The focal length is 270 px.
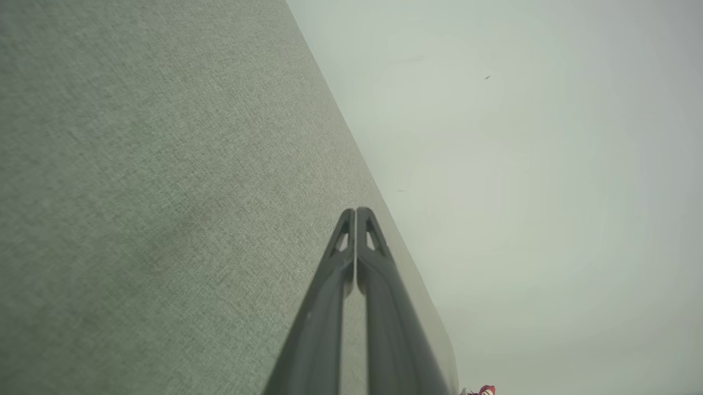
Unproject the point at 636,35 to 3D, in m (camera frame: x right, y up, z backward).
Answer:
(0.460, 0.282, -0.392)

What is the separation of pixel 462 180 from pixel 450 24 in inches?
11.44

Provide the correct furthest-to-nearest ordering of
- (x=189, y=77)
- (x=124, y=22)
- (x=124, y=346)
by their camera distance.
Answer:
1. (x=189, y=77)
2. (x=124, y=22)
3. (x=124, y=346)

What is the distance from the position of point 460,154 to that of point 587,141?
0.747ft

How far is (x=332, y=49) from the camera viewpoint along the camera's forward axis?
51.0 centimetres

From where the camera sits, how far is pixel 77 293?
10.4 cm

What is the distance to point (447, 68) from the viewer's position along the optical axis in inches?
19.20

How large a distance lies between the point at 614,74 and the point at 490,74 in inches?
7.92

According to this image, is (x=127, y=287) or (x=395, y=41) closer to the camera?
(x=127, y=287)

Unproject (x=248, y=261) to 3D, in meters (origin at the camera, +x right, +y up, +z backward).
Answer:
(-0.071, -0.036, -0.182)

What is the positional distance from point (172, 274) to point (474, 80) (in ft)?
1.779

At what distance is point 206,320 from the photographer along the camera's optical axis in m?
0.149

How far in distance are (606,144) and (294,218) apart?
58.9cm

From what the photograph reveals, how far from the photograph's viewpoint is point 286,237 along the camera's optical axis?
8.75 inches

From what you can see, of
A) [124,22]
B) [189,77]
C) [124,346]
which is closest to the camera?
[124,346]

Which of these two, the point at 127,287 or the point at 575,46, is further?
the point at 575,46

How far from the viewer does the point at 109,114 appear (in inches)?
5.12

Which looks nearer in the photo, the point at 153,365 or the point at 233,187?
the point at 153,365

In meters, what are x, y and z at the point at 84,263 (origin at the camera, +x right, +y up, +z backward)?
(-0.114, -0.023, -0.108)

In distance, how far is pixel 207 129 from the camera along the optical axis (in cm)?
18.3

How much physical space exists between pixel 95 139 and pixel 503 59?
22.15 inches

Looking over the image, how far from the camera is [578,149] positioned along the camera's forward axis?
486mm

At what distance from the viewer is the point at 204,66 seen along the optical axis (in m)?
0.197
